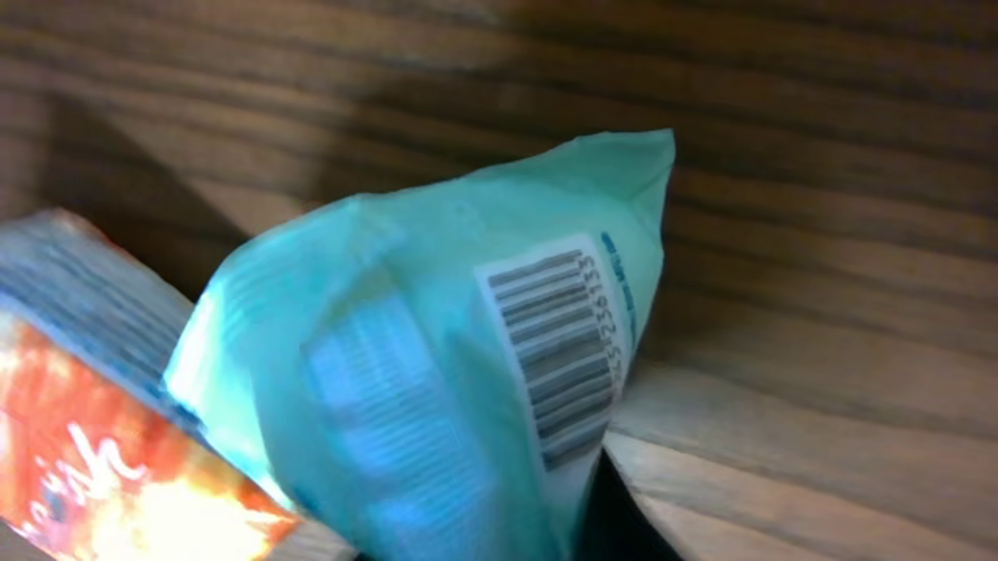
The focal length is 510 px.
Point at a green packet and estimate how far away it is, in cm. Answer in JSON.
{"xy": [396, 373], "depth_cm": 5.3}
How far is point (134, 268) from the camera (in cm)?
9.2
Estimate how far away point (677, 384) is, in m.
0.09
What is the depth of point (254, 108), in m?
0.09
